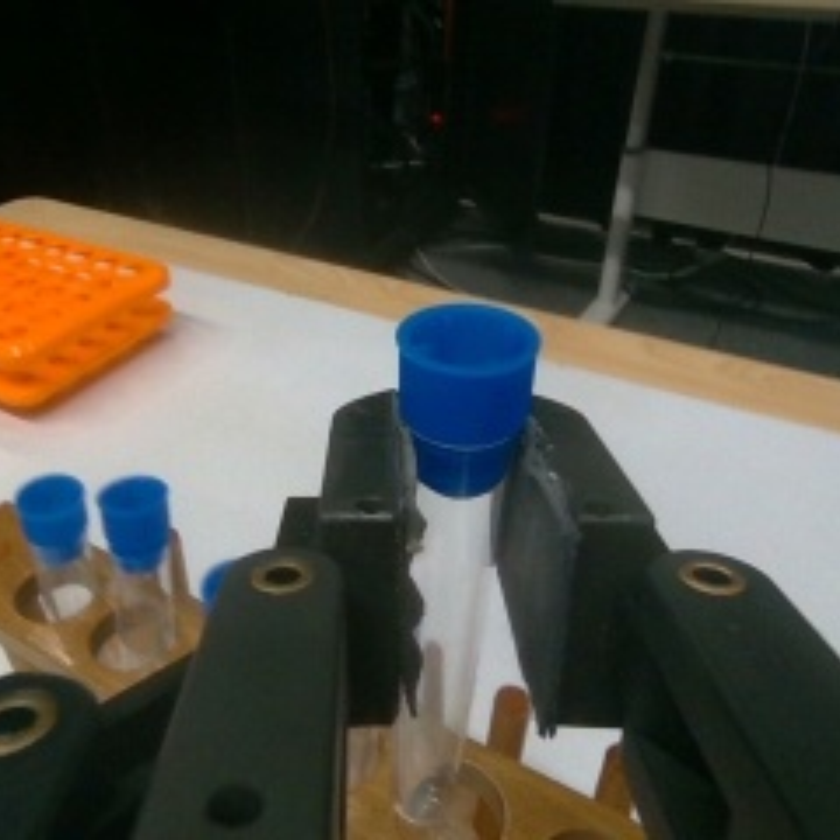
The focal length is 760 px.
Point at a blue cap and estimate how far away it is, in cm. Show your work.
Location: (467, 344)
Endpoints: (467, 306), (467, 495)
Span in pixels = 495 - 306 = 189 px
Physical span ~ 2.0 cm
Depth = focal length * physical span / span in pixels = 760 * 2.0 / 189 = 8.0 cm
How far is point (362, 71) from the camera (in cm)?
164.2
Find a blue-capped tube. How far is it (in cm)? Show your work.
Location: (134, 498)
Endpoints: (134, 477), (139, 666)
Span in pixels = sqrt((139 - 134)**2 + (666 - 477)**2) = 189 px
Physical span ~ 4.7 cm
Depth = focal length * physical span / span in pixels = 760 * 4.7 / 189 = 18.9 cm
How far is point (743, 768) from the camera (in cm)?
5.0
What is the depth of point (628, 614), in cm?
7.3
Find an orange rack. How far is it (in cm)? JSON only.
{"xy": [5, 306], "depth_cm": 43.3}
